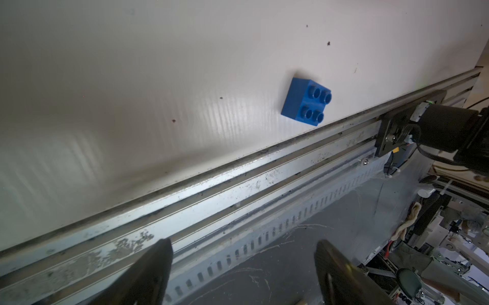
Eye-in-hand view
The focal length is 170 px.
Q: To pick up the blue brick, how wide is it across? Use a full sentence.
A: The blue brick is roughly 3.5 cm across.
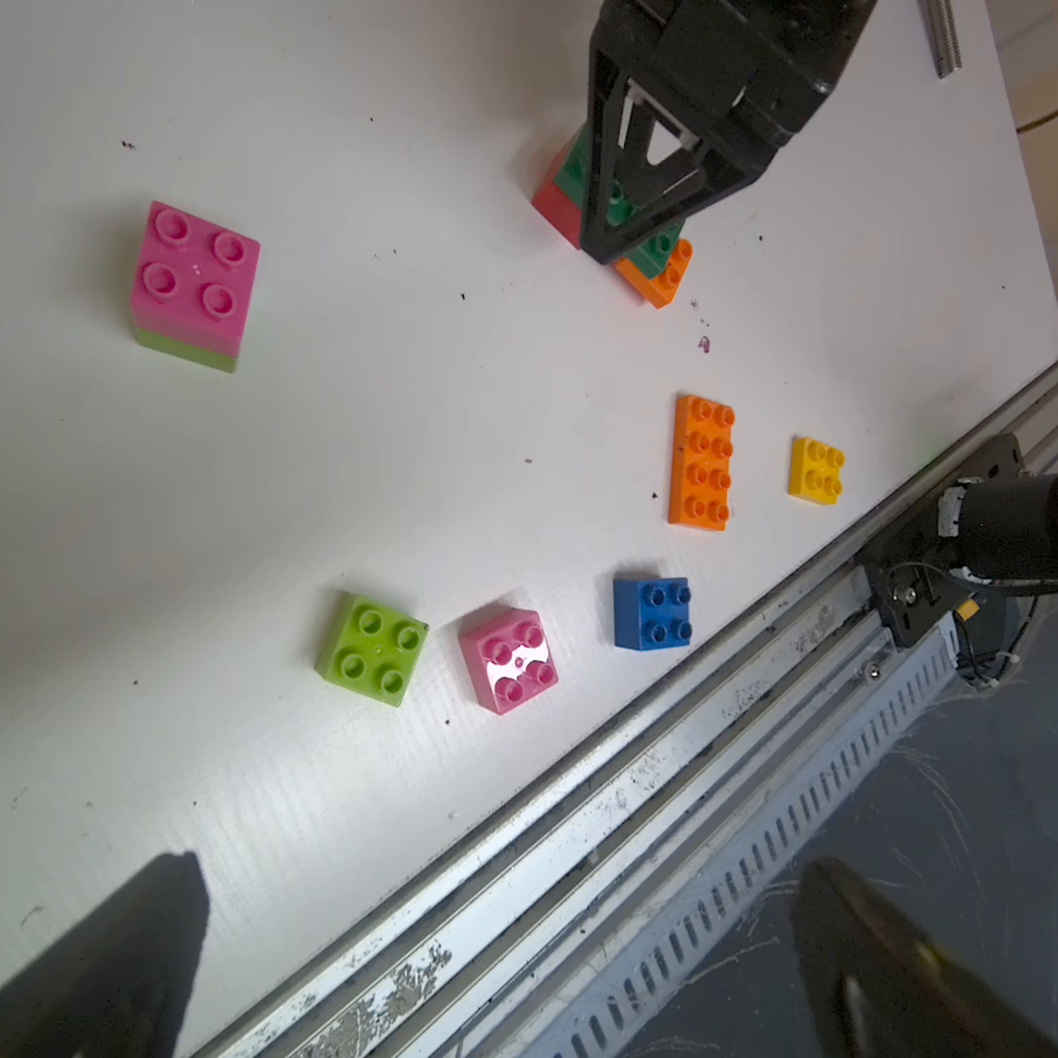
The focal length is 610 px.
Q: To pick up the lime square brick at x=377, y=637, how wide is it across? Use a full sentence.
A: The lime square brick at x=377, y=637 is roughly 3.4 cm across.
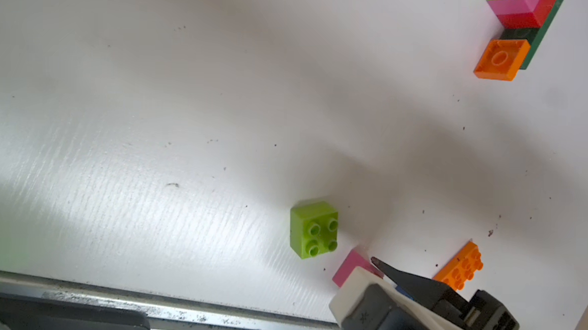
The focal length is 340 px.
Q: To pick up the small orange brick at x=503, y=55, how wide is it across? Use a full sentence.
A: The small orange brick at x=503, y=55 is roughly 3.5 cm across.
